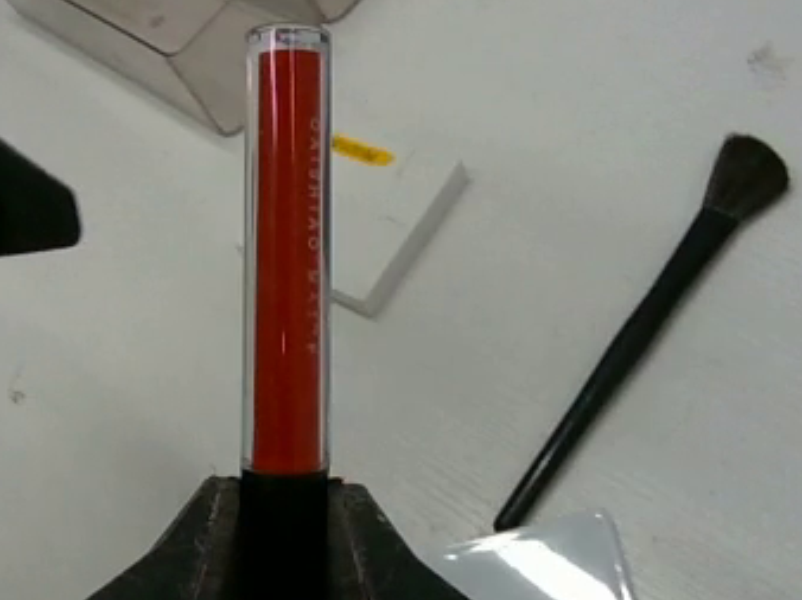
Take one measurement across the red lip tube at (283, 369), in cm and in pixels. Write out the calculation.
Real span: about 1.2 cm
Edges: (244, 369), (327, 370)
Span in pixels = sqrt((327 - 244)^2 + (370 - 369)^2) = 83 px
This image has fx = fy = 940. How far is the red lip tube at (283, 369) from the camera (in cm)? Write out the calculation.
Distance = focal length * real span / span in pixels = 940 * 1.2 / 83 = 13.6 cm
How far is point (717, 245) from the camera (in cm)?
33.5
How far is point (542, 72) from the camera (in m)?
0.408
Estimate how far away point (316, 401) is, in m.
0.140
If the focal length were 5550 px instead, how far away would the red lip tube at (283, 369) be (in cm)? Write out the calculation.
Distance = focal length * real span / span in pixels = 5550 * 1.2 / 83 = 80.2 cm
